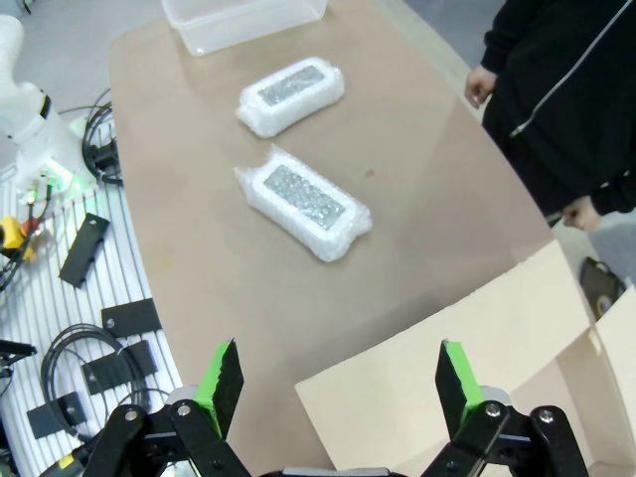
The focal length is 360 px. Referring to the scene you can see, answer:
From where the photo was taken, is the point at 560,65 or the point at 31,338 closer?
the point at 560,65

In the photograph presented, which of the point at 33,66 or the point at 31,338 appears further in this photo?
the point at 33,66

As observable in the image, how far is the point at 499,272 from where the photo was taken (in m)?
0.480

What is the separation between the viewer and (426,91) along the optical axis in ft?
1.936

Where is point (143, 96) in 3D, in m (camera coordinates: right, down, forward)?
(-0.326, -0.281, 0.579)

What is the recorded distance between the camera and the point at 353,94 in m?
0.582

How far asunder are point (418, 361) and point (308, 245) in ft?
0.671

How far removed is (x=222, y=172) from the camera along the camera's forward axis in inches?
20.63

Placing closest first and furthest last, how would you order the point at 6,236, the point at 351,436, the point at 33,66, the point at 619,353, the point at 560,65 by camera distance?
the point at 351,436
the point at 619,353
the point at 560,65
the point at 6,236
the point at 33,66

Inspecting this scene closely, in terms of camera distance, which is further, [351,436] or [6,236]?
[6,236]

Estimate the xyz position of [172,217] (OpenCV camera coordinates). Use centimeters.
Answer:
(-21.3, -4.4, 49.8)

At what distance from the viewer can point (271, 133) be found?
1.743 feet

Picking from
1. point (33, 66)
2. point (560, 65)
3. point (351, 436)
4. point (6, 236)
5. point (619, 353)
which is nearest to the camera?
point (351, 436)

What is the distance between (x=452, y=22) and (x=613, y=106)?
79.76 inches

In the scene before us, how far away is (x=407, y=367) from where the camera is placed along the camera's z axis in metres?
0.319

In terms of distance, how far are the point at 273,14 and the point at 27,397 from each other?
91.5 centimetres

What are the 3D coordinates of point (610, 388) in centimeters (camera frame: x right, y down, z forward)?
(38.8, 18.7, 33.4)

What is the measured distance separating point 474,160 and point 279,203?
0.331 metres

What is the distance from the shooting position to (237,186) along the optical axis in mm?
516

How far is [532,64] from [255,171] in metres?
0.549

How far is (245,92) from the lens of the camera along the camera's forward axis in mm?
514

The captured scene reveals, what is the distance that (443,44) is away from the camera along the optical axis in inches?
73.26

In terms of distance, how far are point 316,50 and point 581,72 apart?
0.490 m
